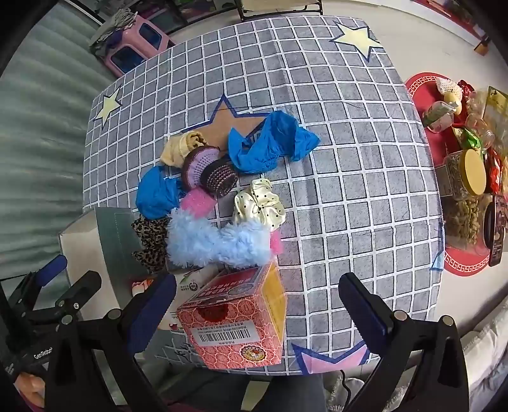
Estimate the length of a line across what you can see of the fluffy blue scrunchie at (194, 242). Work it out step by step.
Real size ≈ 12.2 cm
Opposite edges: (168, 235), (271, 251)
Apparent size = √((271 − 168)² + (251 − 235)²) = 104 px
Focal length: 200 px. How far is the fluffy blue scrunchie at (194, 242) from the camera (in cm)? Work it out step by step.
Depth = focal length × real size / apparent size = 200 × 12.2 / 104 = 23.5 cm
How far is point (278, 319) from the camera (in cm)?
18.3
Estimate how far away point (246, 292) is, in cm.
14.9
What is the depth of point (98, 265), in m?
0.353
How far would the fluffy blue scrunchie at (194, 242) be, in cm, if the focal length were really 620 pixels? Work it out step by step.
Depth = focal length × real size / apparent size = 620 × 12.2 / 104 = 72.7 cm
